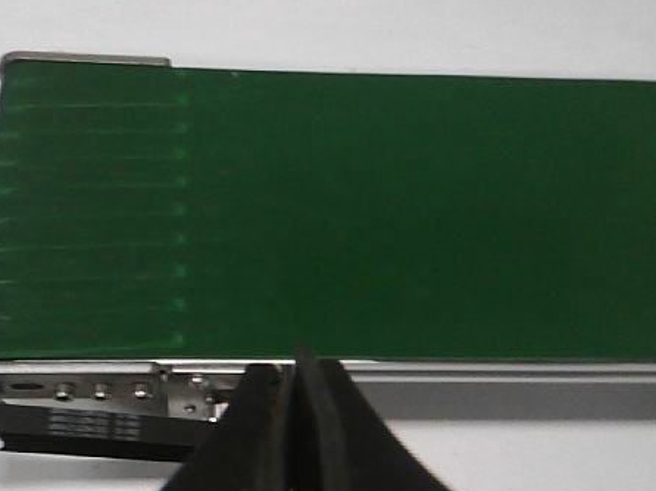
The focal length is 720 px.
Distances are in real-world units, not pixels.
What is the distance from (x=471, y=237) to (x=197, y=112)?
138mm

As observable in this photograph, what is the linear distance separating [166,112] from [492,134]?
0.510ft

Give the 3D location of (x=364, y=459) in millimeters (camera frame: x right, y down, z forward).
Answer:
(4, 26, 87)

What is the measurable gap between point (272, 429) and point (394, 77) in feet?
0.954

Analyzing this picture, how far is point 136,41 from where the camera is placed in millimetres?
446

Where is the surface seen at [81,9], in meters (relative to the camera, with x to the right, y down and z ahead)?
(-0.157, -0.150, 0.454)

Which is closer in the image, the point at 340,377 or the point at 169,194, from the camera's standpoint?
the point at 340,377

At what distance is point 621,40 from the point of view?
503mm

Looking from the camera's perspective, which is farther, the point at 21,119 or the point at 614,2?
the point at 614,2

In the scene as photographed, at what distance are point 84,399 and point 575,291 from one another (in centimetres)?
20.7

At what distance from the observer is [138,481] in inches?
12.37

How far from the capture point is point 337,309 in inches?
11.58

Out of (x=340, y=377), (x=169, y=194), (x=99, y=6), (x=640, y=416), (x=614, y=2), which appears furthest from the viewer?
(x=614, y=2)

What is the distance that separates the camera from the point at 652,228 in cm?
33.7

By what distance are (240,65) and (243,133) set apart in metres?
0.129

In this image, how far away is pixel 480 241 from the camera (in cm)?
32.1

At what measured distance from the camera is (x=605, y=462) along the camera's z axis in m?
0.349

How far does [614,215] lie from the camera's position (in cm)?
33.8

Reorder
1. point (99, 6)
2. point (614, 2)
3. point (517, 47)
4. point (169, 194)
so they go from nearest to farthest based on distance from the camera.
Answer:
point (169, 194) < point (99, 6) < point (517, 47) < point (614, 2)

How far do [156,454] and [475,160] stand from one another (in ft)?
0.637

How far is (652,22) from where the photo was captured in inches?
20.35

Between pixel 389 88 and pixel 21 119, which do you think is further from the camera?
pixel 389 88

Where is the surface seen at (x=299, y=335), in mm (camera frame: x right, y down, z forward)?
(-11, 36, 286)
